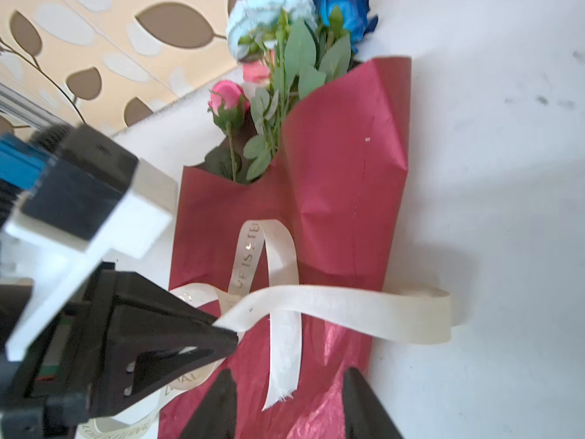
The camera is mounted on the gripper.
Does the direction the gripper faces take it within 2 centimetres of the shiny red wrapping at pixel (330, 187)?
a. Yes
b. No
b
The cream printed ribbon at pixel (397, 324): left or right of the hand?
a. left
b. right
b
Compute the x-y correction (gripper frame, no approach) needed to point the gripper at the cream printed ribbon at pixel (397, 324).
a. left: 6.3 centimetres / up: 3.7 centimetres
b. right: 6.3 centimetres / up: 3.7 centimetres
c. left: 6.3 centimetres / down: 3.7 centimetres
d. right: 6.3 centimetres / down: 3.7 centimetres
d
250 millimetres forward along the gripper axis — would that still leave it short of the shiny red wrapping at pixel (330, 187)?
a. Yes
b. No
b
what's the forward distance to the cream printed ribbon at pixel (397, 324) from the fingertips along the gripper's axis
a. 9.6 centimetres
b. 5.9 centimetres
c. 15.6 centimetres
b
